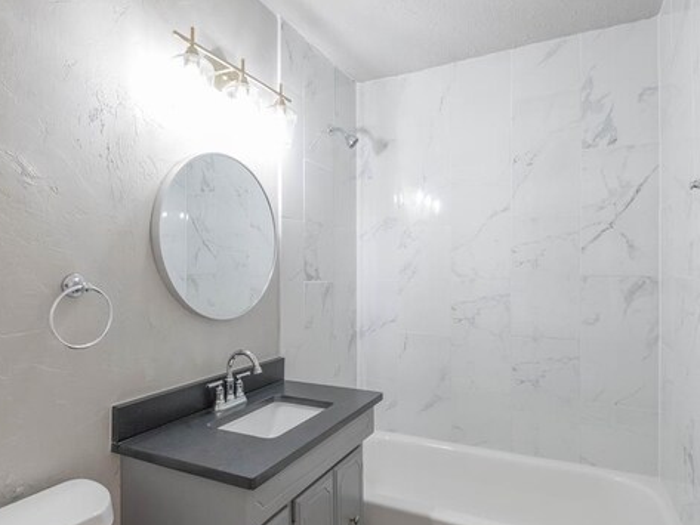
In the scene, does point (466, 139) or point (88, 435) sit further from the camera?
point (466, 139)

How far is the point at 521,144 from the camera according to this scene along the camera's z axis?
2.37 metres

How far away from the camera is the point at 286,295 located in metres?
2.09

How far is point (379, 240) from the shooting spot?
2707 mm

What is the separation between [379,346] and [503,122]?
140 centimetres

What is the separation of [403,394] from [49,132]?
84.0 inches

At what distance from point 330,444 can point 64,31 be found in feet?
4.65

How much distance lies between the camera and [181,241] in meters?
1.52

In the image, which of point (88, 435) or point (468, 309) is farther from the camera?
point (468, 309)

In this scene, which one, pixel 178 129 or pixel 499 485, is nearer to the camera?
pixel 178 129

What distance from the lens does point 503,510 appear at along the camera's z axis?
7.50 ft

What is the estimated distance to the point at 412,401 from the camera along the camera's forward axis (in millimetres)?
2612

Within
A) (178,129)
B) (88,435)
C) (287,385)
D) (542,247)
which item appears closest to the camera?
(88,435)

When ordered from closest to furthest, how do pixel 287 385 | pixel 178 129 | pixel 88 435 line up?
pixel 88 435 → pixel 178 129 → pixel 287 385

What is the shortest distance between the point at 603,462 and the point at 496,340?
72 centimetres

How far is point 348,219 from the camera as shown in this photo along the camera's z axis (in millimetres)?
2663

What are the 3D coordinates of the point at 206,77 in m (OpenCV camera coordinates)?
(-0.50, -0.64, 1.58)

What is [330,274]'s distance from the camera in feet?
8.09

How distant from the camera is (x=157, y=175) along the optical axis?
146 centimetres

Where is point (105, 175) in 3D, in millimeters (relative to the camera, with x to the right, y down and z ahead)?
(-701, -250, 1287)

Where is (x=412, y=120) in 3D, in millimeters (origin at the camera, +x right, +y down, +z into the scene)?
(351, -811, 2636)

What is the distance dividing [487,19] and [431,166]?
2.47ft

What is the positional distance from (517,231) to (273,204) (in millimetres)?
1251
